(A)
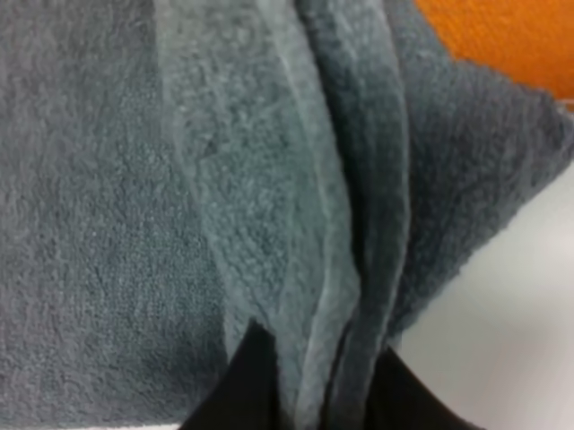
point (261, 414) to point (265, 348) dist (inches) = 0.8
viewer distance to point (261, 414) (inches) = 3.2
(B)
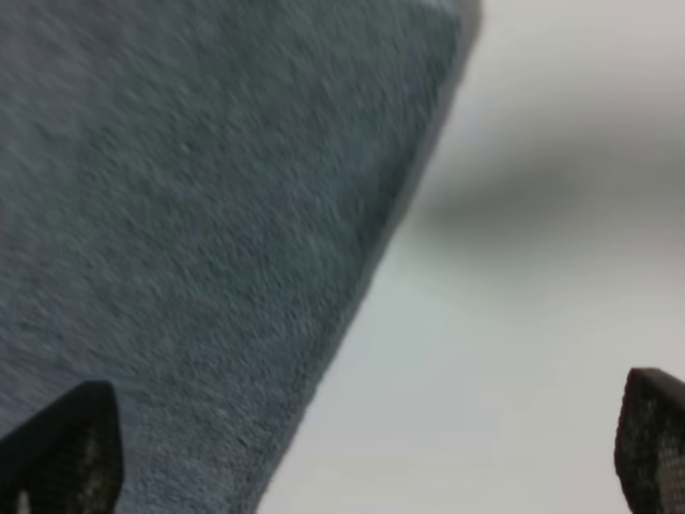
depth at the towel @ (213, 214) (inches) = 7.6
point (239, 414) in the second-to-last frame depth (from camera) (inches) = 3.2
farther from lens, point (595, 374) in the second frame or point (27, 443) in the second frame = point (595, 374) in the second frame
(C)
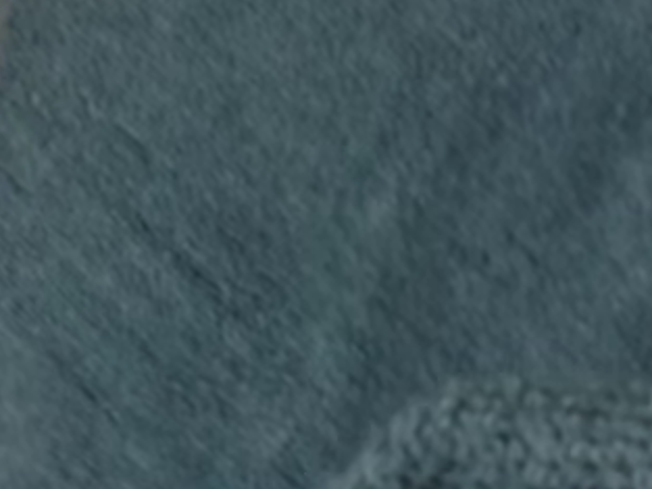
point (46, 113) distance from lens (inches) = 9.5
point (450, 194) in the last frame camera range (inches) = 8.9
